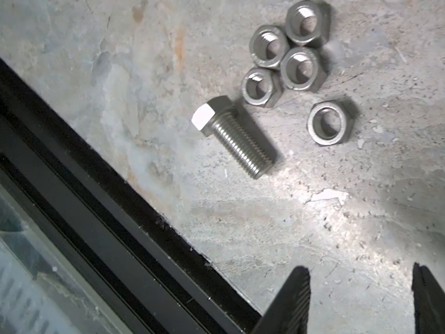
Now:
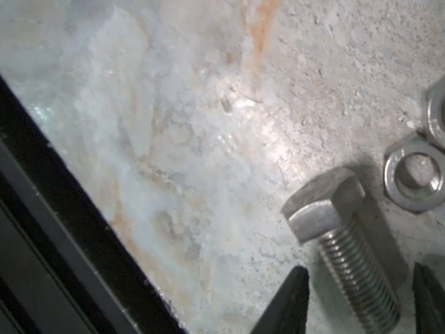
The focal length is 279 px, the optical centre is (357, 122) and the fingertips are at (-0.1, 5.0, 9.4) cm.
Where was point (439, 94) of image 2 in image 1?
[252, 41]
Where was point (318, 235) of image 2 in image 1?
[209, 126]
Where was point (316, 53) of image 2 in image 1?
[206, 49]
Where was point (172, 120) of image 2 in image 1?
[147, 110]
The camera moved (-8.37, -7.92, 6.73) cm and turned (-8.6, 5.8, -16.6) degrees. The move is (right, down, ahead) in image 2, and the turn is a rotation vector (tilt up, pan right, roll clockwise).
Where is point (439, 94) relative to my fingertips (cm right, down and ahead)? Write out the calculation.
Match in image 1: (252, 41)
Lens distortion: small
Without the rotation = (252, 41) rotated by (8.6, -5.8, 16.6) degrees = (248, -46)
Shift in x = 248 - 439 = -191 px
Pixels from centre = 248 - 357 = -109 px
Depth = (focal length · move right - pixels from centre · move ahead) / shift = (279 · (-8.37) - (-109) · 6.73) / (-191) = (-2335.23 - (-733.57)) / (-191) = -1601.66 / (-191) = 8.4 cm
Right of the camera = (x - centre x) · depth / focal length = (439 - 357) · 8.4 / 279 = 2.5 cm
Down from the camera = (y - centre y) · depth / focal length = (94 - 122) · 8.4 / 279 = -0.8 cm
Offset = (right, down, depth) - fingertips = (2.5, -0.8, 8.4) - (-0.1, 5.0, 9.4) = (2.6, -5.8, -1.0) cm
Is that point where the fingertips would close? no
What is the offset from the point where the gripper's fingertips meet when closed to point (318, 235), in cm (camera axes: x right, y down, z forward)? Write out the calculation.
Match in image 1: (209, 126)
Lens distortion: small
Without the rotation = (209, 126) rotated by (8.6, -5.8, 16.6) degrees = (179, 33)
Shift in y = 33 - 235 = -202 px
Pixels from centre = 33 - 122 = -89 px
Depth = (focal length · move down - pixels from centre · move ahead) / shift = (279 · (-7.92) - (-89) · 6.73) / (-202) = (-2209.68 - (-598.97)) / (-202) = -1610.71 / (-202) = 8.0 cm
Right of the camera ≈ -1.1 cm
Down from the camera ≈ 3.0 cm
Offset = (right, down, depth) - fingertips = (-1.1, 3.0, 8.0) - (-0.1, 5.0, 9.4) = (-1.0, -2.0, -1.4) cm
Is that point where the fingertips would close? no
